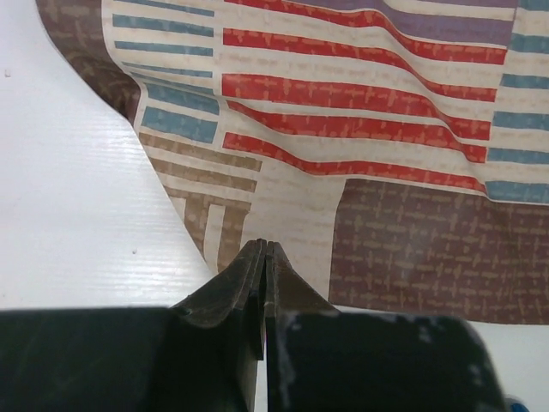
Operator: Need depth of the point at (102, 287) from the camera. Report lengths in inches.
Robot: Roughly 8.7 in.
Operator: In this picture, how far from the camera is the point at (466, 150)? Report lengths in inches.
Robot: Roughly 8.5 in.
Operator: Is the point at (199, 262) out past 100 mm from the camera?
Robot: Yes.
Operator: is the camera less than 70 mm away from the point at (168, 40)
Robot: No.
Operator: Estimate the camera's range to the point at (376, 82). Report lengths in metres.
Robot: Roughly 0.172 m.
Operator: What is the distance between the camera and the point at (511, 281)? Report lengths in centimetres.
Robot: Roughly 21.9 cm.
